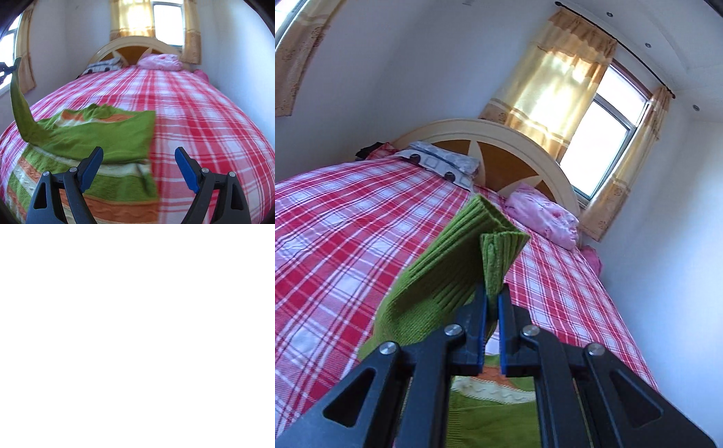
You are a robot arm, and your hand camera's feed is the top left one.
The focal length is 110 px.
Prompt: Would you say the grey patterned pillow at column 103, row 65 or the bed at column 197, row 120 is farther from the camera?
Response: the grey patterned pillow

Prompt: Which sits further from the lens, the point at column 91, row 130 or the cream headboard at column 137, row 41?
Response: the cream headboard at column 137, row 41

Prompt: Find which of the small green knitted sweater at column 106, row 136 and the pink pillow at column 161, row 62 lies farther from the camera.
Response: the pink pillow

